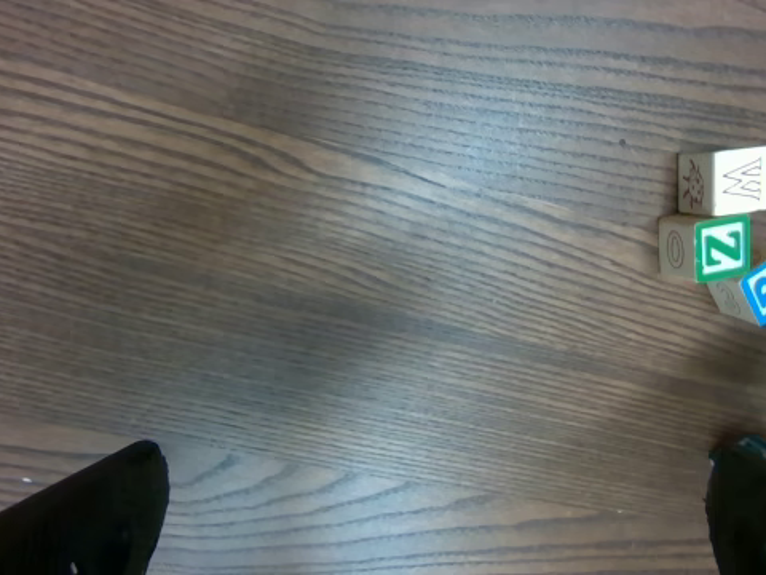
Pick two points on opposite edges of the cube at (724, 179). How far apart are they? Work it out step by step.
Actual size ≈ 3.0 cm
Edges: (724, 150), (724, 214)
Size in pixels = 214 - 150 = 64 px
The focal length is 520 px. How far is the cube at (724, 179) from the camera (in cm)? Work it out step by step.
Distance = focal length · actual size / size in pixels = 520 · 3.0 / 64 = 24.4 cm
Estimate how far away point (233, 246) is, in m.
0.24
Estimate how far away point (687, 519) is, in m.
0.32
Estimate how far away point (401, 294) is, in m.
0.26
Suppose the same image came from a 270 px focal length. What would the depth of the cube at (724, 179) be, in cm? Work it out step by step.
Distance = focal length · actual size / size in pixels = 270 · 3.0 / 64 = 12.7 cm
